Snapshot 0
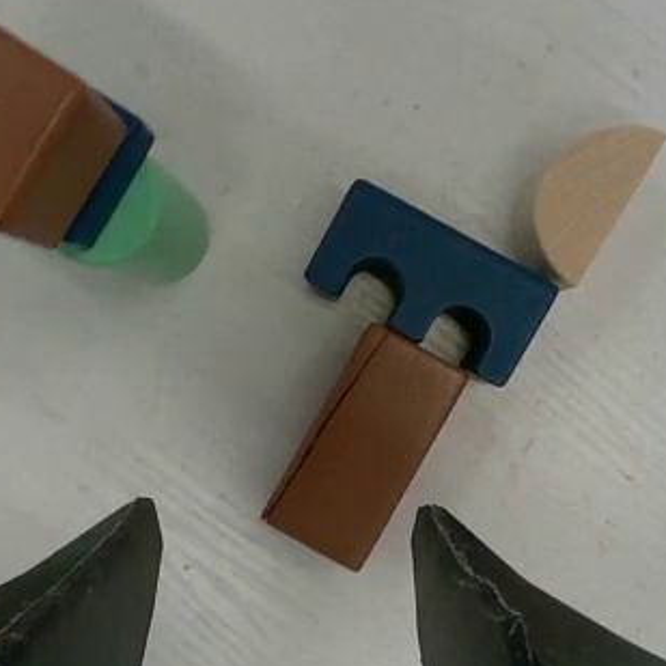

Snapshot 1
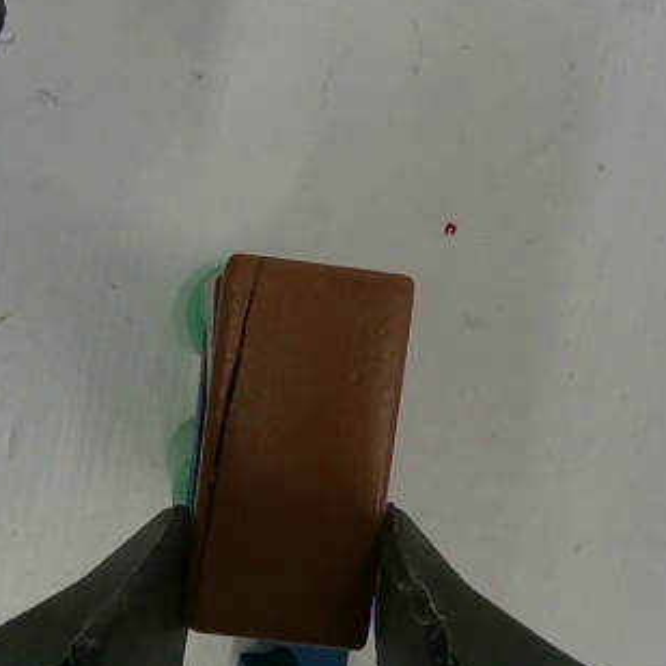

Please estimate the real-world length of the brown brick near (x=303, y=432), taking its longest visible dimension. 2.3 inches.
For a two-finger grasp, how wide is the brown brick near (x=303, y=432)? 1.1 inches.
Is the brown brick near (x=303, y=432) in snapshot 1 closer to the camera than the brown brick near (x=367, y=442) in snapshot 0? Yes.
